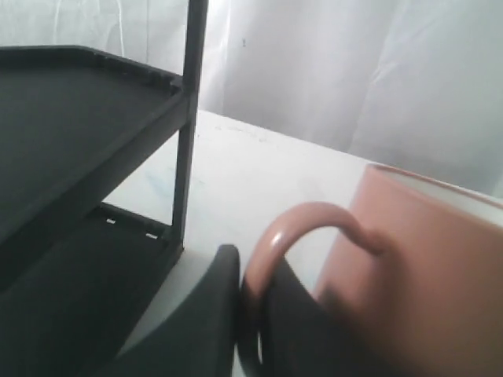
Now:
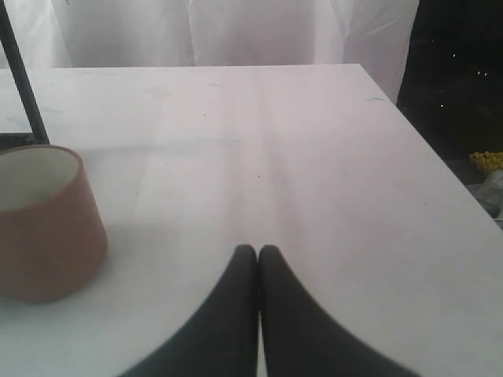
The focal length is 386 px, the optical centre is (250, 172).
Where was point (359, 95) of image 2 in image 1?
out of view
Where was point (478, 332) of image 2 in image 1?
out of view
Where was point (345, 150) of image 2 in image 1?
out of view
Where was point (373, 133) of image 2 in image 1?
out of view
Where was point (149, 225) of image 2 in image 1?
out of view
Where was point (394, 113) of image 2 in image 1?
out of view
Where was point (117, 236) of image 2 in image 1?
out of view
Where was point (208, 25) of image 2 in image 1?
[385, 109]
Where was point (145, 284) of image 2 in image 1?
out of view
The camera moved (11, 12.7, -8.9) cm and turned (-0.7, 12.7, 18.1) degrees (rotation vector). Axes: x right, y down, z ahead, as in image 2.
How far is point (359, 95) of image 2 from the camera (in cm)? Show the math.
Match in image 1: out of view, so can't triangulate
Depth ~ 60.7 cm
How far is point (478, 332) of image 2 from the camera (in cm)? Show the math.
Match in image 1: out of view, so can't triangulate
Depth ~ 27.3 cm
